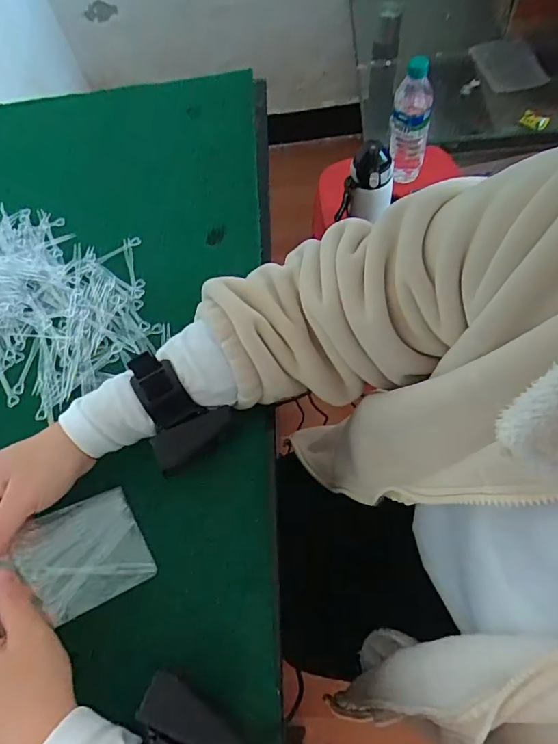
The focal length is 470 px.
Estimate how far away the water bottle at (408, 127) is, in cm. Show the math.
Edges: (419, 55), (399, 184)
Physical size ≈ 23.9 cm
Apparent size = sqrt((419 - 399)^2 + (184 - 55)^2) = 131 px
Distance = focal length * physical size / apparent size = 470 * 23.9 / 131 = 85.7 cm
